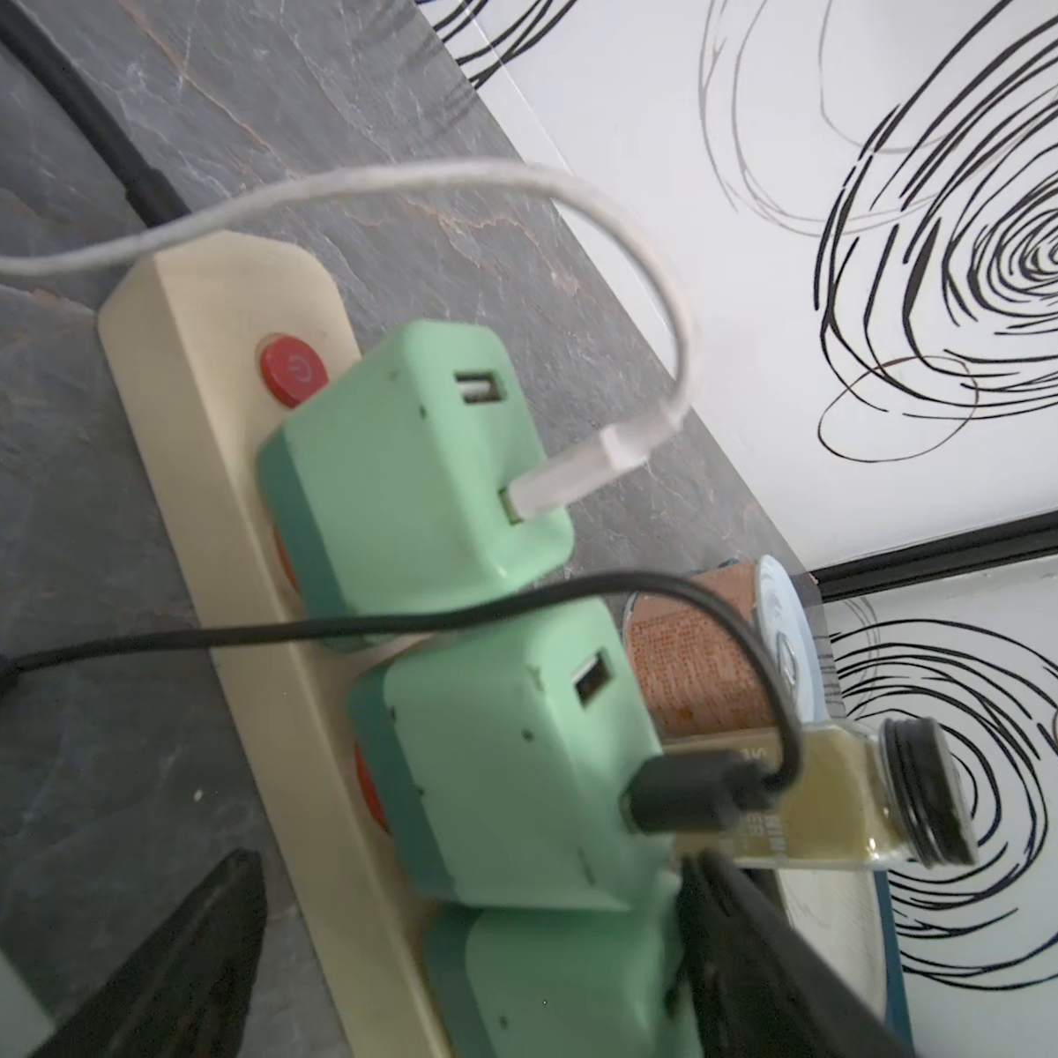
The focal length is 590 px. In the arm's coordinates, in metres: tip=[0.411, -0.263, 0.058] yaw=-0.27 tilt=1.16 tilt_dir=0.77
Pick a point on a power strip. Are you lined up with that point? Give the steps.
Power strip: at (198, 368)
Spot straight below the gripper: (473, 869)
Gap right in the image ≈ -0.049 m
Gap up in the image ≈ 0.079 m
Image right, in the arm's axes = (cos(yaw), sin(yaw)) = (cos(-0.27), sin(-0.27)) = (0.964, -0.267)
Image up, in the arm's axes = (-sin(yaw), cos(yaw)) = (0.267, 0.964)
Move = gap right · image right + gap up · image up = -0.049 · (0.964, -0.267) + 0.079 · (0.267, 0.964) = (-0.026, 0.089) m
Goal = tip + move = (0.411, -0.263) + (-0.026, 0.089) = (0.385, -0.174) m
Length of the move = √((-0.026)² + 0.089²) = 0.093 m
Lined up (within 0.02 m)? 0.093 ≥ 0.02, so no
